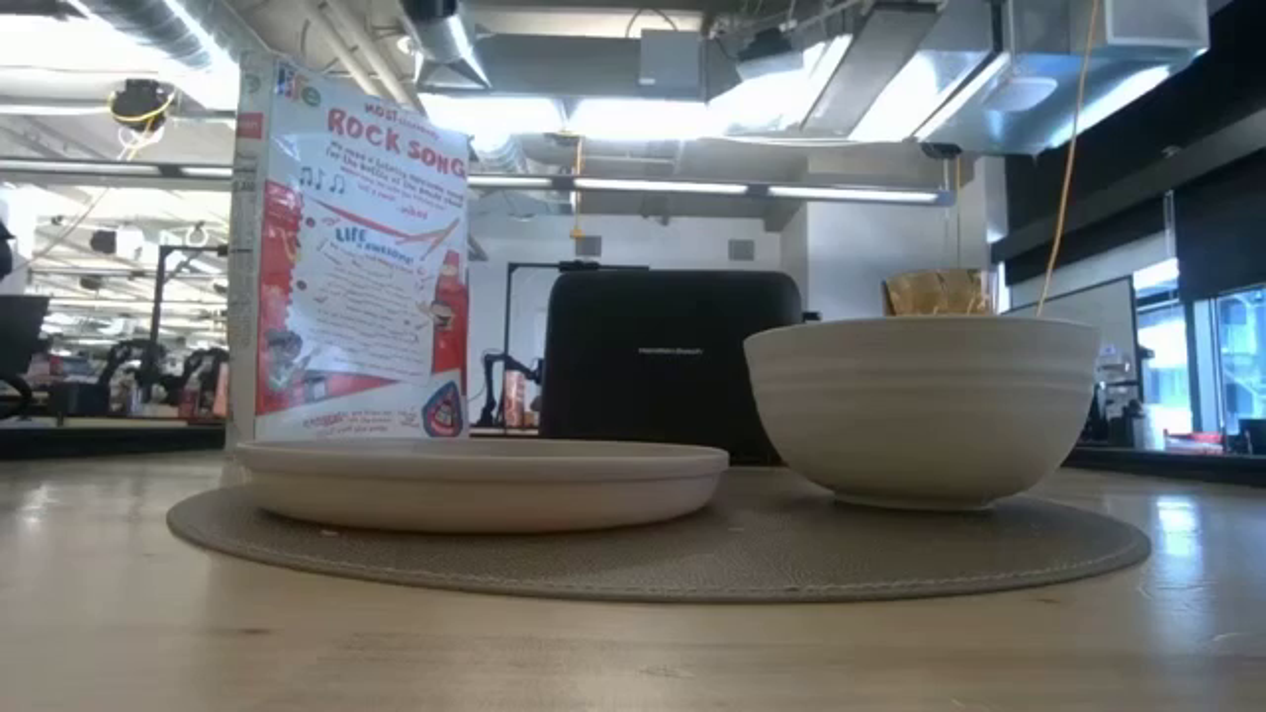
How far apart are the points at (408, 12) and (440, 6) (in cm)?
2.7
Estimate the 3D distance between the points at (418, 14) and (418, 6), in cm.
0.5
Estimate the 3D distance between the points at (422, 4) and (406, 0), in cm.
1.2
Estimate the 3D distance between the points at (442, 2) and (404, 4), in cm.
3.8
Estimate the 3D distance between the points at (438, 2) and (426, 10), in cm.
3.1
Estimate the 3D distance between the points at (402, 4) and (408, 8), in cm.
0.5
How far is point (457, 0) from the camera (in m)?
0.49
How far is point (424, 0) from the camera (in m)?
0.45
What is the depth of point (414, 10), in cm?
45.1
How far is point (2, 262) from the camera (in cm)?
40.9
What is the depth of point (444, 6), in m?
0.47
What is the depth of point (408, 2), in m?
0.45
